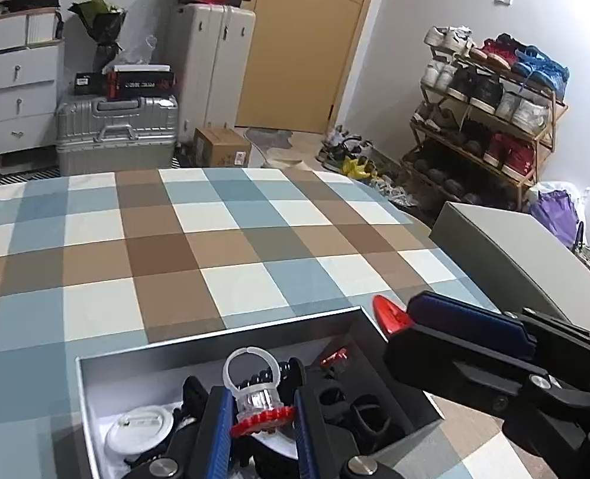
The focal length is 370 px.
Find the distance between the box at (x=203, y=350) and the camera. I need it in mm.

191 mm

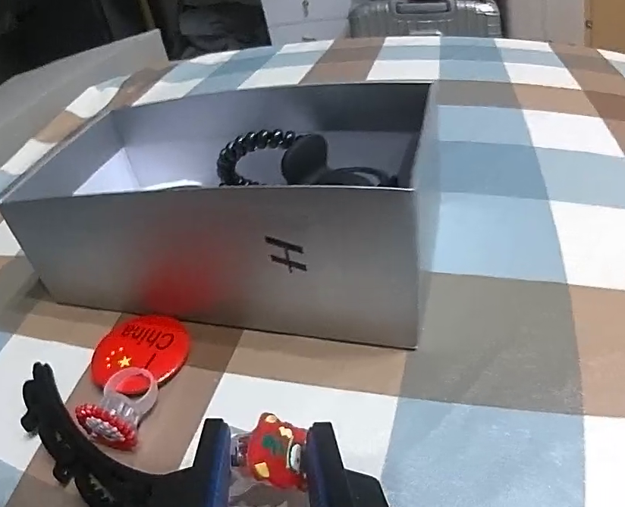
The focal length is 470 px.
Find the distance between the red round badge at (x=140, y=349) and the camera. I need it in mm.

171 mm

